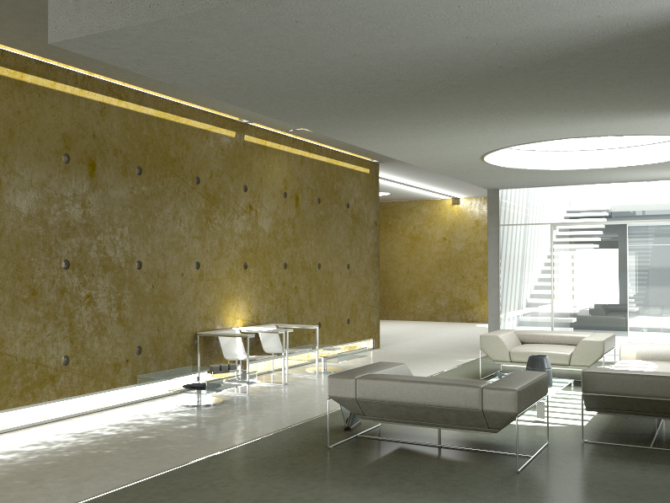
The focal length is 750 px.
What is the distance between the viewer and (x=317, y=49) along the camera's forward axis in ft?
14.5

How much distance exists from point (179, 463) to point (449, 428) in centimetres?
199

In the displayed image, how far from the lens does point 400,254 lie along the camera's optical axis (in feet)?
67.8

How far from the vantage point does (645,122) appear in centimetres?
677

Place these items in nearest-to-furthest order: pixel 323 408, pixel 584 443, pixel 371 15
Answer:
pixel 371 15 → pixel 584 443 → pixel 323 408

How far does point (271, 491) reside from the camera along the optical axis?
468 centimetres

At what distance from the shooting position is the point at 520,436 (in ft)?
20.6

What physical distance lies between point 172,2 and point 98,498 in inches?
116

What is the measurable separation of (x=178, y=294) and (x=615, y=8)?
5.83 meters

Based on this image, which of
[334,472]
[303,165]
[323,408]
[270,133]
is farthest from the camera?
[303,165]

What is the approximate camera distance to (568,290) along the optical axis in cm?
1163

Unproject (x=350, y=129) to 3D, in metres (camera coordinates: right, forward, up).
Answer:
(0.14, 6.96, 1.13)

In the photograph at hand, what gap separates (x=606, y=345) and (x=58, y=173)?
21.0 feet

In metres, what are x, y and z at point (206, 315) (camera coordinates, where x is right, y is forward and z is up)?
(-1.53, 8.86, -0.76)

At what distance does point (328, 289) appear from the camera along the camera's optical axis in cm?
1164

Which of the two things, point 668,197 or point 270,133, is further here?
point 668,197

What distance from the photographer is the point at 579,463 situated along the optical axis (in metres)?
5.41

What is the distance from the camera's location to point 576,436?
6.31 m

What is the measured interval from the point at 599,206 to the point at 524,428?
19.2 ft

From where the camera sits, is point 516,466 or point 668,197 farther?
point 668,197

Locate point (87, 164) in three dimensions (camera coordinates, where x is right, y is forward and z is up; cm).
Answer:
(-241, 720, 84)

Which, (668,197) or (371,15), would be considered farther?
(668,197)

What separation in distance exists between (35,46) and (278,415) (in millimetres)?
3963
